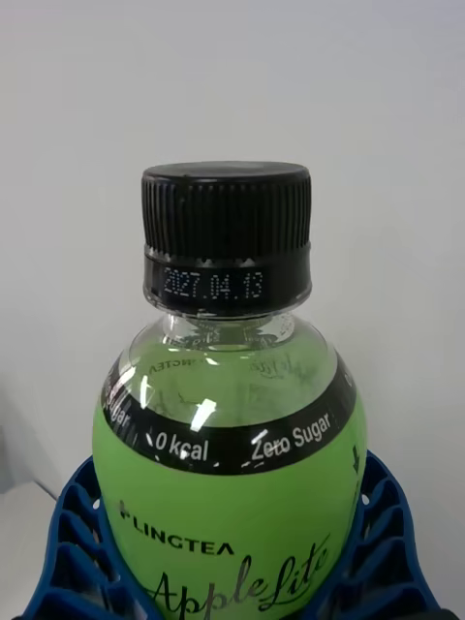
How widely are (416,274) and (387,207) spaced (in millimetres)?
44

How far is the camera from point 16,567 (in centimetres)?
59.1

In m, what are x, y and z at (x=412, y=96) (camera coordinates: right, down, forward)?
(0.097, -0.115, 0.199)

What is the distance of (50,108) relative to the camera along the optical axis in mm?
326

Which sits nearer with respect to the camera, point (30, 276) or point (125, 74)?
point (125, 74)

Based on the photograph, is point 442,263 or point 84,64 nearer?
point 442,263

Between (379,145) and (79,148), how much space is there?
24.6 centimetres

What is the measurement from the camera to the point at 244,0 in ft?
0.730

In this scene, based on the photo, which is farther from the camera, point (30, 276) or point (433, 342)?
point (30, 276)

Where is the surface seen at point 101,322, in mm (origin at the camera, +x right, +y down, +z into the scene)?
(-131, 10, 392)

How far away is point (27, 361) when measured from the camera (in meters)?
0.506

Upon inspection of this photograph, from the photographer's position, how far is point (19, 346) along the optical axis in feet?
1.649

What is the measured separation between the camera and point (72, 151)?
33.2 centimetres

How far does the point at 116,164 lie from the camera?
31.3 cm

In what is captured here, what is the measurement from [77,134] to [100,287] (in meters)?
0.138

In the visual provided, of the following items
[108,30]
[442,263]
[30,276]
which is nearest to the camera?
[442,263]

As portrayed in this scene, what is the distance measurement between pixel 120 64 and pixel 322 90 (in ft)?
0.510

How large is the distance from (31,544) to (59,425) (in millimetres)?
265

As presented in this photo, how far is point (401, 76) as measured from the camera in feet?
0.650

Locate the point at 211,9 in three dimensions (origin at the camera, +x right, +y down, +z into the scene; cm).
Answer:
(-1.0, -18.8, 23.3)

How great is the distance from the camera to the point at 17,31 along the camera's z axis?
31.2 centimetres

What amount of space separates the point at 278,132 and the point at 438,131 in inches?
3.58

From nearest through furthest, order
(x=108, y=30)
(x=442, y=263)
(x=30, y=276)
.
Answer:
(x=442, y=263) → (x=108, y=30) → (x=30, y=276)
